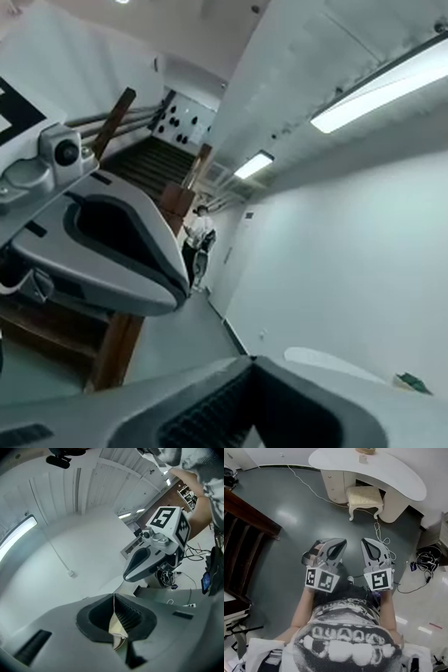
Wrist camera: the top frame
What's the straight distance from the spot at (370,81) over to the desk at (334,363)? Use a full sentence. The real-world distance between the spot at (370,81) and the desk at (334,363) is approximately 1.57 m.
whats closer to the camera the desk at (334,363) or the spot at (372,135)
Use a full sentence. Measured from the camera, the closer of the desk at (334,363) and the spot at (372,135) is the desk at (334,363).
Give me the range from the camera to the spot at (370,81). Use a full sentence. Seen from the camera, the spot at (370,81) lies at a depth of 1.05 m.
